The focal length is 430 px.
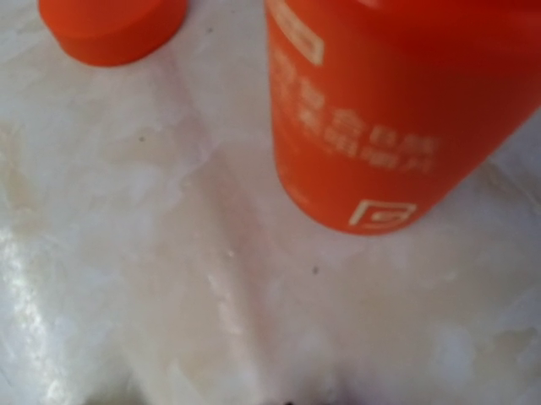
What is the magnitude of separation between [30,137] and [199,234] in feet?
0.229

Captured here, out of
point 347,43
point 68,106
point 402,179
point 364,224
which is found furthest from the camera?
point 68,106

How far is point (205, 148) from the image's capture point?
5.20 inches

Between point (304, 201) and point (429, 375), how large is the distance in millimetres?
60

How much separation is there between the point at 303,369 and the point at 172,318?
0.039 m

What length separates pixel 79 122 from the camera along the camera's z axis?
13.7cm

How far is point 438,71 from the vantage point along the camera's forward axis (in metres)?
0.046

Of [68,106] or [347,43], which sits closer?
[347,43]

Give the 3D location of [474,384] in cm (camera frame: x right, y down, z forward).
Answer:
(5.9, 5.1, 10.9)

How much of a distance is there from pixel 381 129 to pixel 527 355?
0.310 ft

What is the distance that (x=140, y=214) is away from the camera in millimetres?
126

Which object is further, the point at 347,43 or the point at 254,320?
the point at 254,320

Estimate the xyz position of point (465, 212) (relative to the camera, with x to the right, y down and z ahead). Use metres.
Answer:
(0.060, 0.003, 0.123)

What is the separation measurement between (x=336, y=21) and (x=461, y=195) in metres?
0.095

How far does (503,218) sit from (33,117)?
6.25 inches

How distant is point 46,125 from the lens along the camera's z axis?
0.450ft

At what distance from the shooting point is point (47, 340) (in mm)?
116

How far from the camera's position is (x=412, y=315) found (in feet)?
0.378

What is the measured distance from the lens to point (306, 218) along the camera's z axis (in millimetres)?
124

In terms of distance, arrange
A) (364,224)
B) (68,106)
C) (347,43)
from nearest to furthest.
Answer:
(347,43)
(364,224)
(68,106)

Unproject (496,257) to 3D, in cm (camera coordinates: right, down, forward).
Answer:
(6.9, 1.6, 11.9)

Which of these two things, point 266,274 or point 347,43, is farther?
point 266,274

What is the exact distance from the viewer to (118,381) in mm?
112
